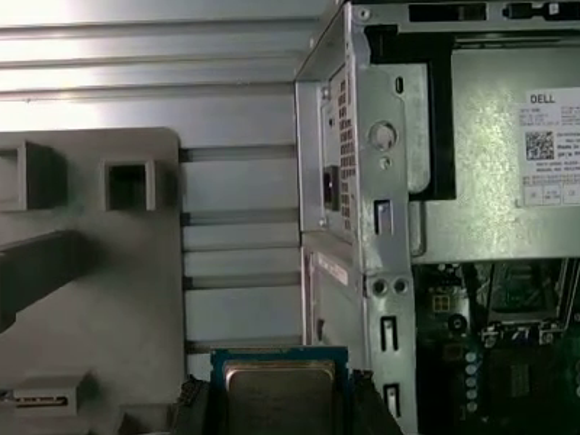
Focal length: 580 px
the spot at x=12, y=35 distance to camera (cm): 34
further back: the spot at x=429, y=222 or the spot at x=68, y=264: spot at x=68, y=264
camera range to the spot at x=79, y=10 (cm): 34
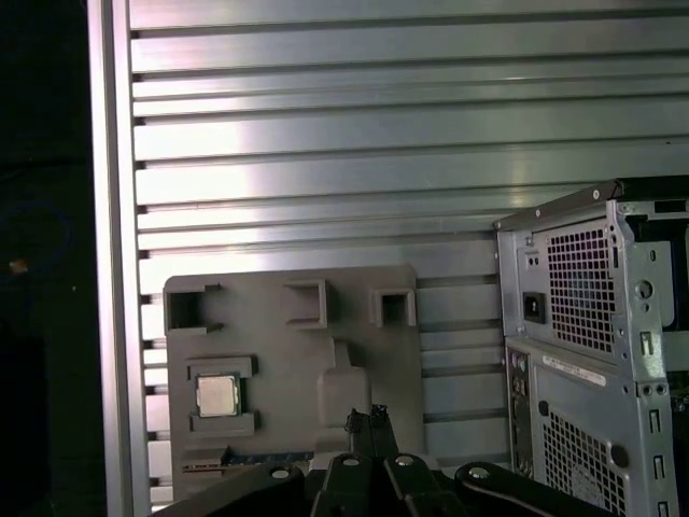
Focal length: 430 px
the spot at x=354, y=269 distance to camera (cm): 37
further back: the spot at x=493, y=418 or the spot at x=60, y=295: spot at x=60, y=295
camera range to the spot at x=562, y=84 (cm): 39
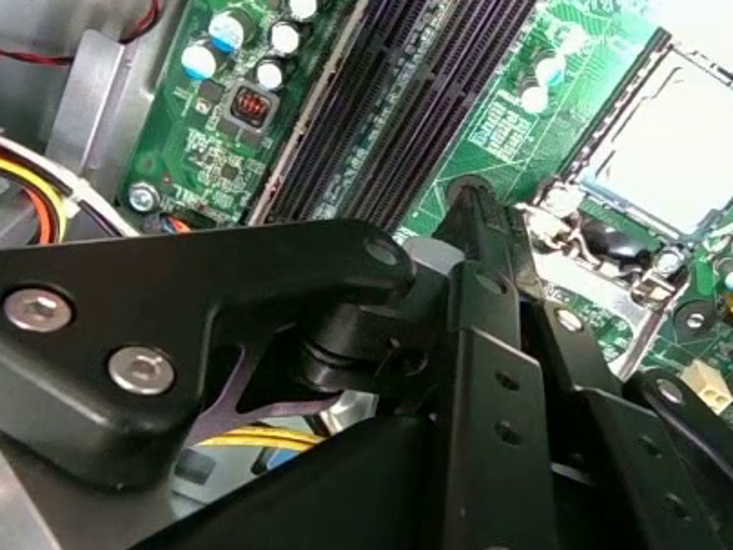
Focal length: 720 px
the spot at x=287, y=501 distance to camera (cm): 7
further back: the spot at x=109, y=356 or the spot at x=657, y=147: spot at x=657, y=147
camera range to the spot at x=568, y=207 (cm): 18
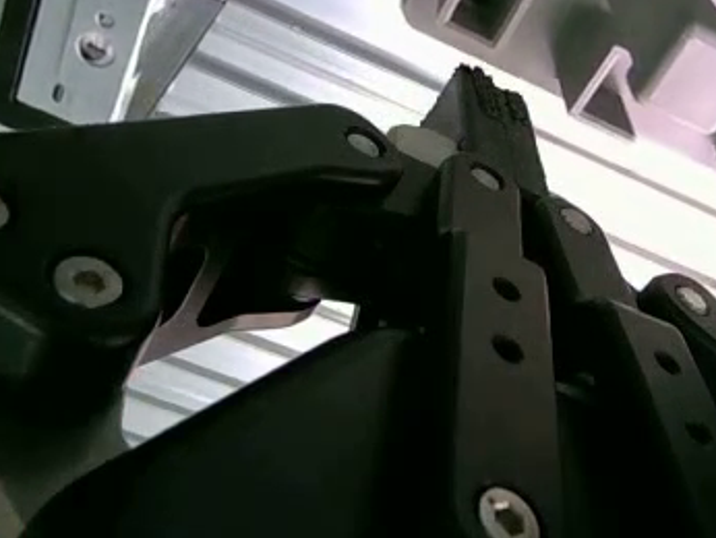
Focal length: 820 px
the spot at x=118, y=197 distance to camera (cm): 9
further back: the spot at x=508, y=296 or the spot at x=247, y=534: spot at x=508, y=296
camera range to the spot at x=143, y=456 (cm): 7
